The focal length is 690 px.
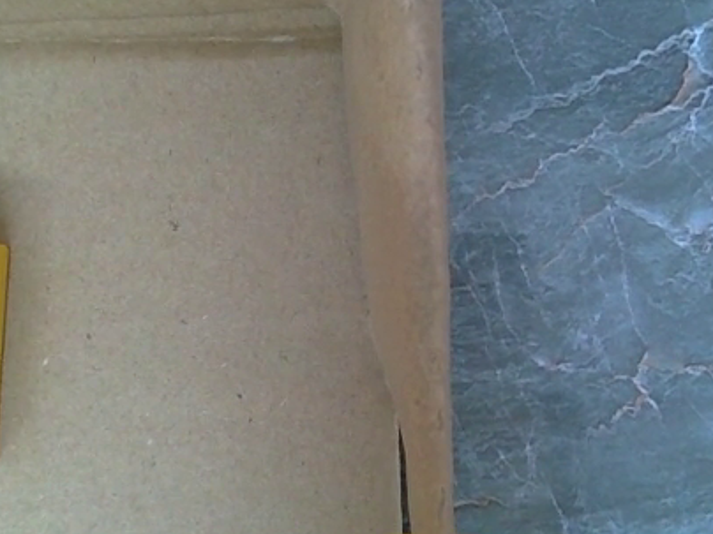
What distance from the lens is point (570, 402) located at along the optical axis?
0.116 meters

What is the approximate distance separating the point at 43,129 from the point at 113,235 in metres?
0.021

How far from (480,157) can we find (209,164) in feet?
0.150

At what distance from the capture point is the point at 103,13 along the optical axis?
0.402ft

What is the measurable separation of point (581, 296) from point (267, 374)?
0.055 m

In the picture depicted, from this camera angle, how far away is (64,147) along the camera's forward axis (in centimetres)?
12.3

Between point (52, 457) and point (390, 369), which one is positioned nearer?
point (390, 369)

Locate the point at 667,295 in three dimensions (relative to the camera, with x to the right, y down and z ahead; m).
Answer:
(0.054, 0.005, 0.115)

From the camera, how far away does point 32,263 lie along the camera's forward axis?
123 mm

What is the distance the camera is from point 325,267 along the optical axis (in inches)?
4.48

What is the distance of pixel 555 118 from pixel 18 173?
9.1cm

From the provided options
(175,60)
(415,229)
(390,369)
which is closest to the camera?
(415,229)

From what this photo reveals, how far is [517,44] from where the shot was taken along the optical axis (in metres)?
0.120

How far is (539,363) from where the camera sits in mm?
117

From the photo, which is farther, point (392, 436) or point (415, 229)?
point (392, 436)

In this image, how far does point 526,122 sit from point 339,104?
0.106 ft

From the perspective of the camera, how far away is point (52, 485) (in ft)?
0.399

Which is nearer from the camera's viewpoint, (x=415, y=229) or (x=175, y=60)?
(x=415, y=229)

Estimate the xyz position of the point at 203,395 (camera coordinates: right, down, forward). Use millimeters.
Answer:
(-25, 21, 117)

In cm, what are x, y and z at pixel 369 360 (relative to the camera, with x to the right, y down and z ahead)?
(0.2, 1.5, 11.2)

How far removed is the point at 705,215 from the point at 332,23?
7.1 centimetres

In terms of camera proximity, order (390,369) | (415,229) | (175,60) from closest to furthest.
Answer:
1. (415,229)
2. (390,369)
3. (175,60)

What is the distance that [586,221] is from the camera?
4.61 inches
